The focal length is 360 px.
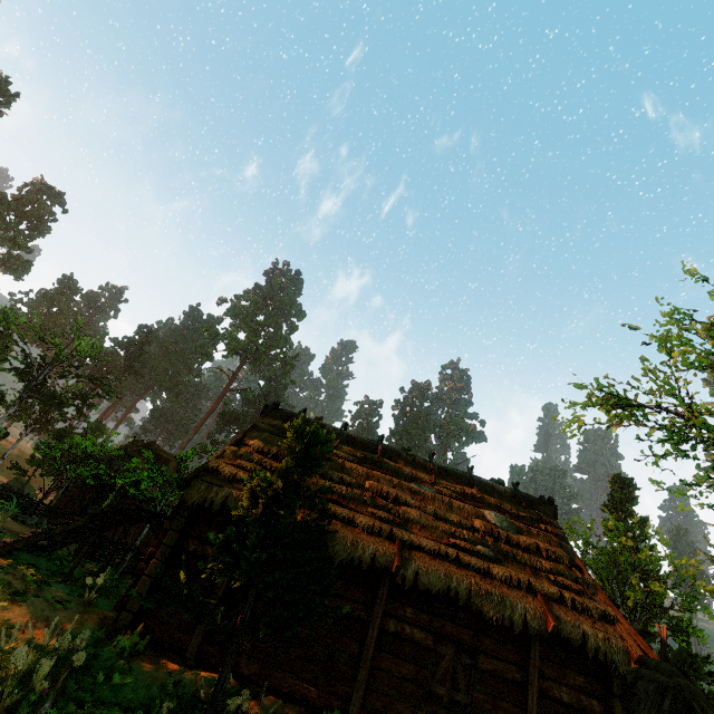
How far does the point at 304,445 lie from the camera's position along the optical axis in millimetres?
8672

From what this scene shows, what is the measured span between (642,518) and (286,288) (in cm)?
6748

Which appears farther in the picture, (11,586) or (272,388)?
(272,388)

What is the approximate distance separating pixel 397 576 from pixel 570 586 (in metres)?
5.49

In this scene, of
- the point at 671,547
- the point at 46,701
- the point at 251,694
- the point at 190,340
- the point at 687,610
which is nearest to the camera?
the point at 46,701

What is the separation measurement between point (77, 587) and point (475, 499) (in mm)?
12921

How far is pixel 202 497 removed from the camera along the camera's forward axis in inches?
390

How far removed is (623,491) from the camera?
4062 cm

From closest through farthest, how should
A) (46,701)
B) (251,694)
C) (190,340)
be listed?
1. (46,701)
2. (251,694)
3. (190,340)

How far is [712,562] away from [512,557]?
74.7 meters

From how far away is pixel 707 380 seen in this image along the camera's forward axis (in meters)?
70.1

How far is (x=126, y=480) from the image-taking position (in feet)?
44.9

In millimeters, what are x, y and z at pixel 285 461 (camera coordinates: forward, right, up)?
(9172, -1849, -2680)

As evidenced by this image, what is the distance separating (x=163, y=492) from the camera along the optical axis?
49.4 feet

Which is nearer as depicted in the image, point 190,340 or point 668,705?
point 668,705

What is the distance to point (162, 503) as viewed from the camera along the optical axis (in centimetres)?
1503

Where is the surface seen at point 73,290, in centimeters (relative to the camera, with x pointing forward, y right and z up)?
(5881, -4677, 1094)

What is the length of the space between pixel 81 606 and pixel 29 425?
4127 centimetres

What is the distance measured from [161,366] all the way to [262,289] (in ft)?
80.5

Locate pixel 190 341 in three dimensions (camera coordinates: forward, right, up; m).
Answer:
(71.19, -33.26, 3.00)

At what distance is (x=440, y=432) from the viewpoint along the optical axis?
247ft

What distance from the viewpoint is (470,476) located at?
48.2 feet
